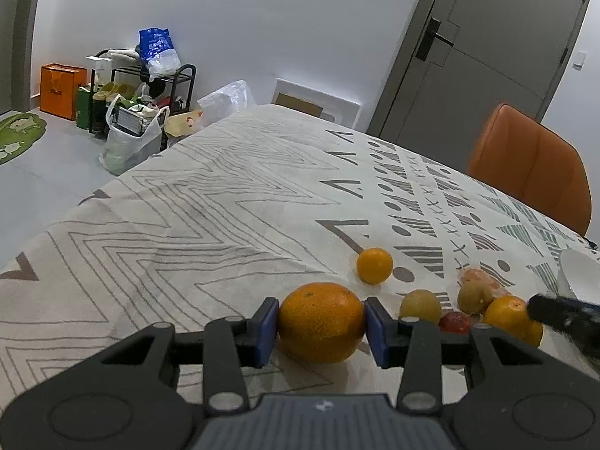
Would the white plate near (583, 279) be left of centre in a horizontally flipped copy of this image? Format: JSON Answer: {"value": "yes"}
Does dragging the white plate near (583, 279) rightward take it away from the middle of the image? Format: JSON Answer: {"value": "yes"}
